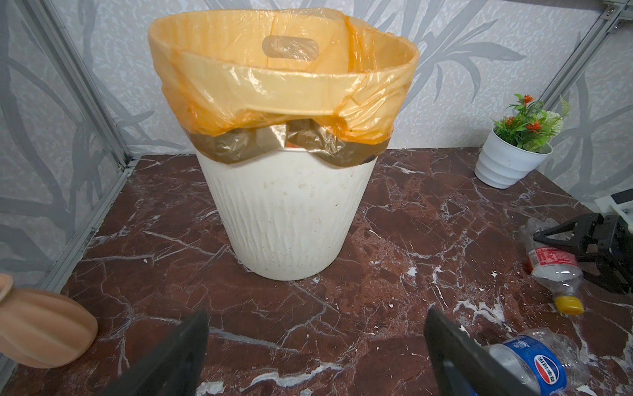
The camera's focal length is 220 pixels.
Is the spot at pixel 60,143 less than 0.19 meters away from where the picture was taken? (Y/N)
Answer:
N
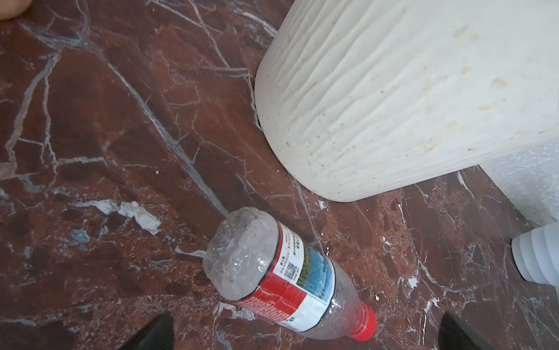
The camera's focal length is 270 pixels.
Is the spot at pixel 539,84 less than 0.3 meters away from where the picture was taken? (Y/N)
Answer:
Y
